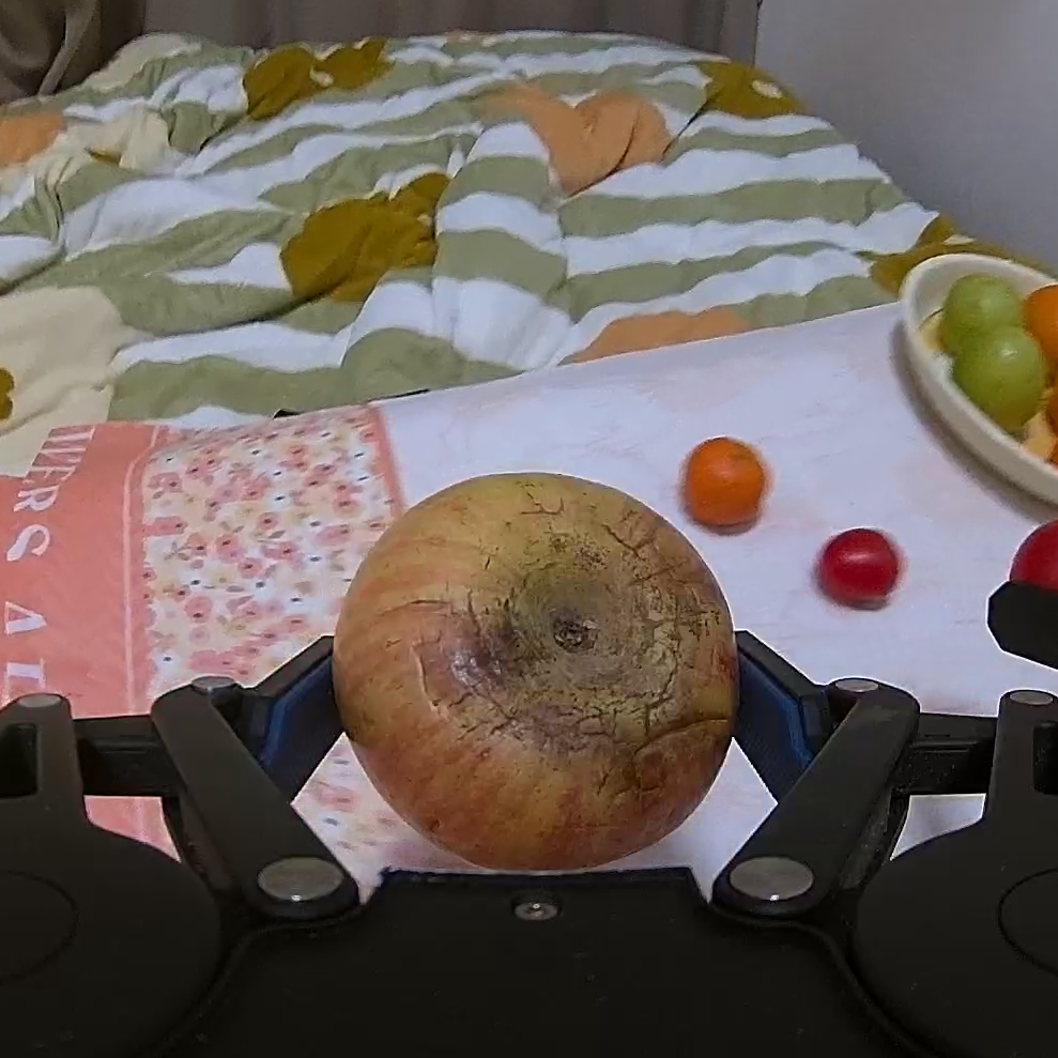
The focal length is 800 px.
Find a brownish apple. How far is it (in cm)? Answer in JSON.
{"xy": [536, 642], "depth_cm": 11.5}
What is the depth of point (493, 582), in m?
0.119
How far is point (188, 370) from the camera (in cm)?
61.6
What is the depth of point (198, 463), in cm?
32.5
